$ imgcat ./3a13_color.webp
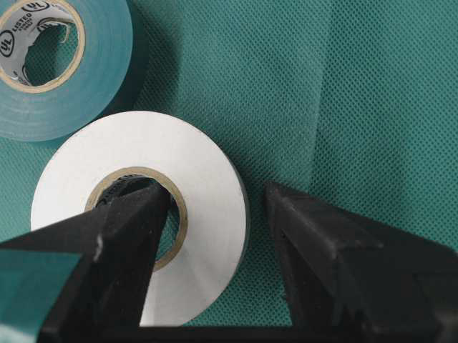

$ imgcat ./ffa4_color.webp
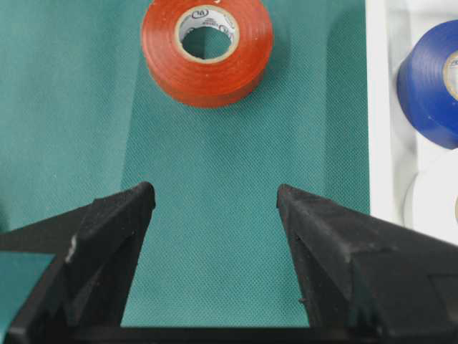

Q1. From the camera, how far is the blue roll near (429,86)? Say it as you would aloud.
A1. twenty-six centimetres

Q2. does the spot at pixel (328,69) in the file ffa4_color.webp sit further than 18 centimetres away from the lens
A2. yes

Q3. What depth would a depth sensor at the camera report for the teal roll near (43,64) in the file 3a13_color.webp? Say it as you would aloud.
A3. nineteen centimetres

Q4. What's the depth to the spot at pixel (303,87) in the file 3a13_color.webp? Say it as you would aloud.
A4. seventeen centimetres

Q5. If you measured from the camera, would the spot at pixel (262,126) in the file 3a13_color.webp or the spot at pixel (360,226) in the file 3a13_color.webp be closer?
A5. the spot at pixel (360,226) in the file 3a13_color.webp

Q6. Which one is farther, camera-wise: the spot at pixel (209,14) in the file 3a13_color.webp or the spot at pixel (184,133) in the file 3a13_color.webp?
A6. the spot at pixel (209,14) in the file 3a13_color.webp

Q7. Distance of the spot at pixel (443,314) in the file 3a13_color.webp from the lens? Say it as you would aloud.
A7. eight centimetres

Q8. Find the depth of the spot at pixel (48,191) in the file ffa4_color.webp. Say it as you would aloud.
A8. twenty-six centimetres

